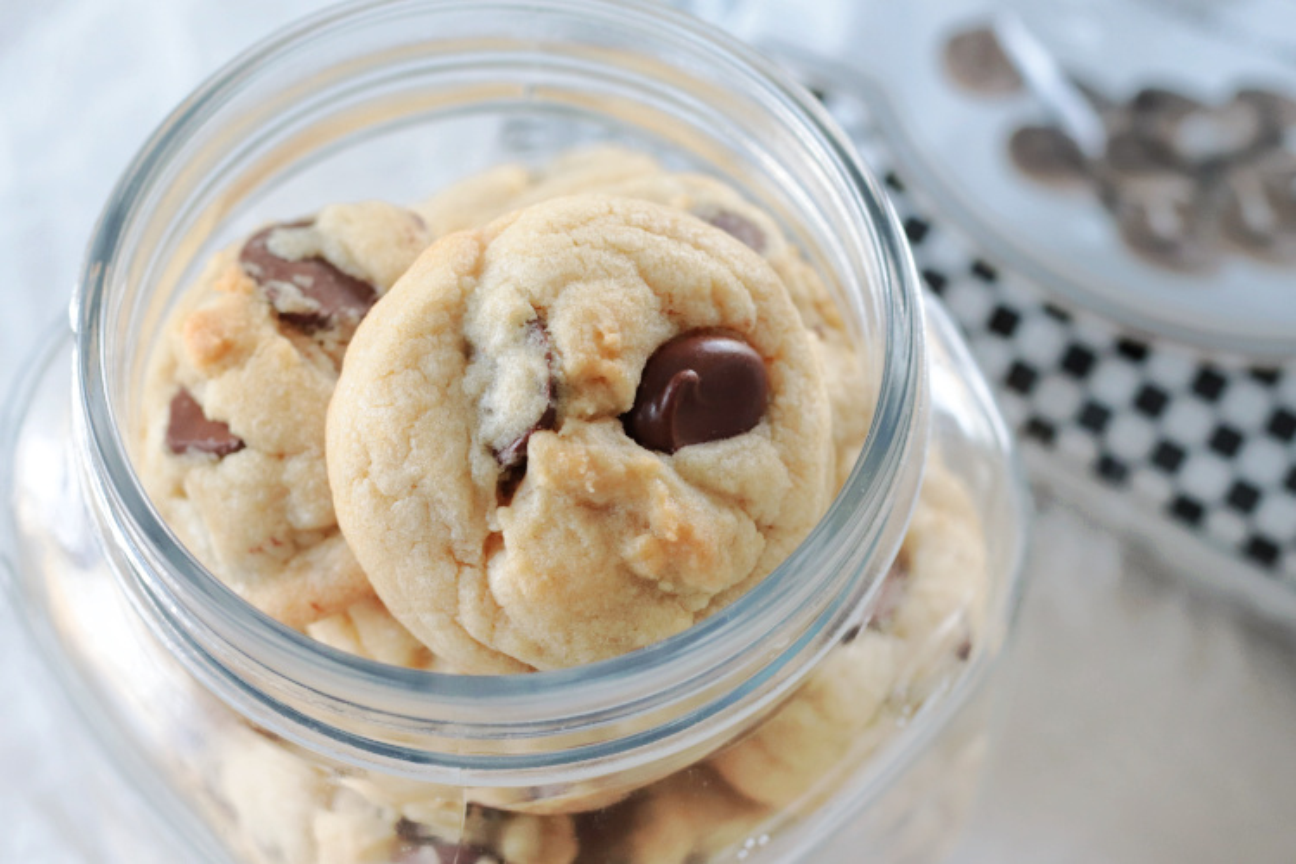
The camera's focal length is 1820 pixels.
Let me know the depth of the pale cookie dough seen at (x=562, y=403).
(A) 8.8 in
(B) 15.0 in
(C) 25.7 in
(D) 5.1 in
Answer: (A) 8.8 in
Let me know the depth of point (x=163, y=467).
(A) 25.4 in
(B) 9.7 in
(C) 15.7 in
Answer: (B) 9.7 in
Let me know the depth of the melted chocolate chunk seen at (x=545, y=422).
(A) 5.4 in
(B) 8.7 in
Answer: (B) 8.7 in
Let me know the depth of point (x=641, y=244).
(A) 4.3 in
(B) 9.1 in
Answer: (B) 9.1 in
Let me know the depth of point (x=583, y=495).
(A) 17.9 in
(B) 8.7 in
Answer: (B) 8.7 in
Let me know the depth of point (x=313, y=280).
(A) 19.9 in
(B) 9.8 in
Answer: (B) 9.8 in
